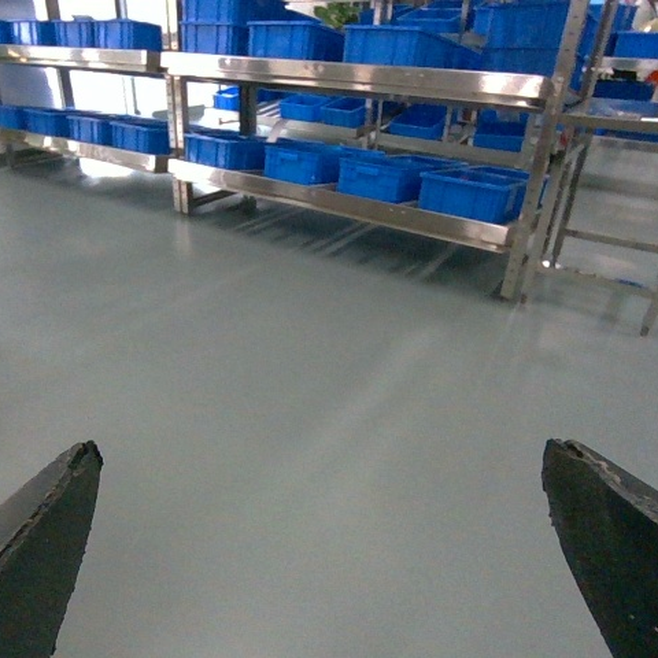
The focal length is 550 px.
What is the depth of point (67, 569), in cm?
8.8
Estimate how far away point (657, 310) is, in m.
2.147
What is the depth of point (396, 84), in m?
2.194
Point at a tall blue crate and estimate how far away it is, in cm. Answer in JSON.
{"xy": [465, 192], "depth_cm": 223.1}
